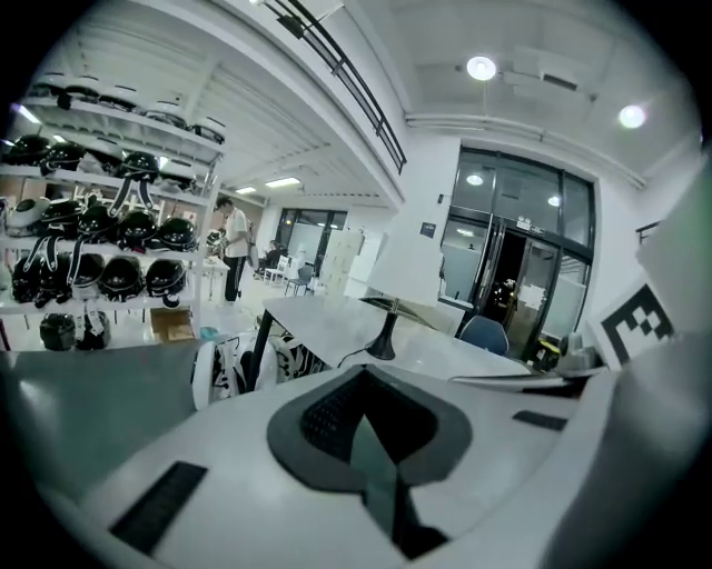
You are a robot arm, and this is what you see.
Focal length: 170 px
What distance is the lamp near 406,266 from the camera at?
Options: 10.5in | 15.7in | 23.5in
15.7in
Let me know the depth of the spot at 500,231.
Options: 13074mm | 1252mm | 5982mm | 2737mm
2737mm
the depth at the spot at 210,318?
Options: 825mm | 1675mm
1675mm
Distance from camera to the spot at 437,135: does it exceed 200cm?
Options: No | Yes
Yes
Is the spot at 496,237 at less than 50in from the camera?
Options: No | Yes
No
